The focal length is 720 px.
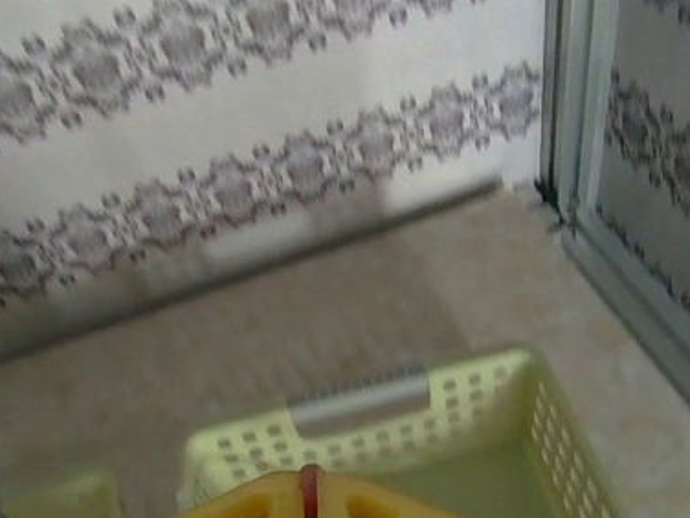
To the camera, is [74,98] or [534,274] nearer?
[74,98]

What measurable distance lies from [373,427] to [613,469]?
14.6 centimetres

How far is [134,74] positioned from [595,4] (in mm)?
323

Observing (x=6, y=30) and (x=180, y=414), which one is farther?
(x=180, y=414)

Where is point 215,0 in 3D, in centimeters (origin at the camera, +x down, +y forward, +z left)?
(-16.7, 45.7, 8.4)

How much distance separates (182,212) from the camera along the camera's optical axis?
1.840 ft

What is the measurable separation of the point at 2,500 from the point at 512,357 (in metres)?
0.294

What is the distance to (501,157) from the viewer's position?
2.044ft

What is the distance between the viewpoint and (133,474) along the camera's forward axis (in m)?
0.484

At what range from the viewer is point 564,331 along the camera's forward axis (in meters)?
0.514

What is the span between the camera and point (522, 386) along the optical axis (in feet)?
1.390

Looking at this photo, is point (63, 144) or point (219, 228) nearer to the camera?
point (63, 144)

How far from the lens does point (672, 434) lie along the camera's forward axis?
0.451 meters

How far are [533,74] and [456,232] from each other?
13.8cm

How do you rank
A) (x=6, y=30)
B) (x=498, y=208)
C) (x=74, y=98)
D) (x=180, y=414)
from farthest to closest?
(x=498, y=208) → (x=180, y=414) → (x=74, y=98) → (x=6, y=30)

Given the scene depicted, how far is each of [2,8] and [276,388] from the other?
306 mm

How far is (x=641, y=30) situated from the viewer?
49.3 cm

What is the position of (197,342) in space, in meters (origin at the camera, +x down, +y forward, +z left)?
(0.065, 0.557, 0.115)

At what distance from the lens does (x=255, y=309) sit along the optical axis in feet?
1.876

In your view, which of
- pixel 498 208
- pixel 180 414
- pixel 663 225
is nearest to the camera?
pixel 180 414

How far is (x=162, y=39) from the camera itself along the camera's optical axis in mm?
463

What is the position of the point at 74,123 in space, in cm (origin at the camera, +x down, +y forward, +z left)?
(-9.3, 48.3, 18.6)

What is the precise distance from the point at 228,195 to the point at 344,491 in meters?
0.493
